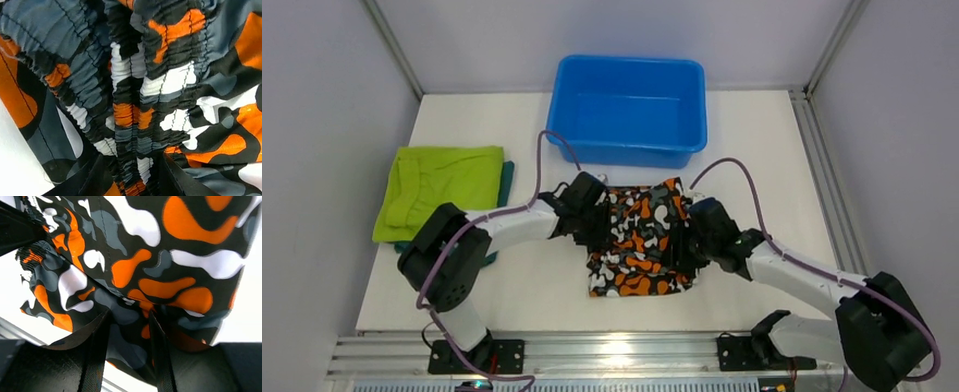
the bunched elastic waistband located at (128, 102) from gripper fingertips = 5.0 cm
